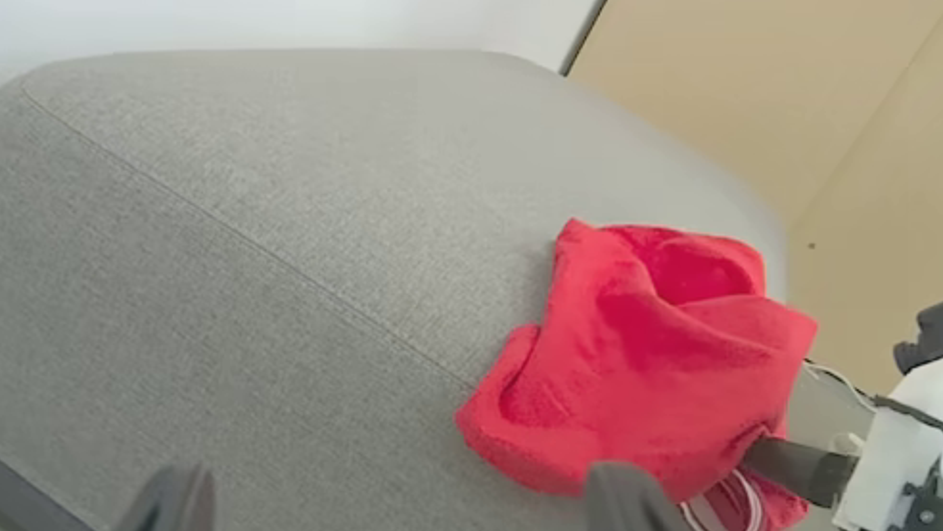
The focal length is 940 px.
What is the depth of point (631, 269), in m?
0.562
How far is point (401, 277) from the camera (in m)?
0.531
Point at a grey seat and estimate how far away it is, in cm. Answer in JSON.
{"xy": [227, 263], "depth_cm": 52.4}
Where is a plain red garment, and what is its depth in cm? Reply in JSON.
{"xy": [652, 372], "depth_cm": 50.9}
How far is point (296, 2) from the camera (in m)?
0.909
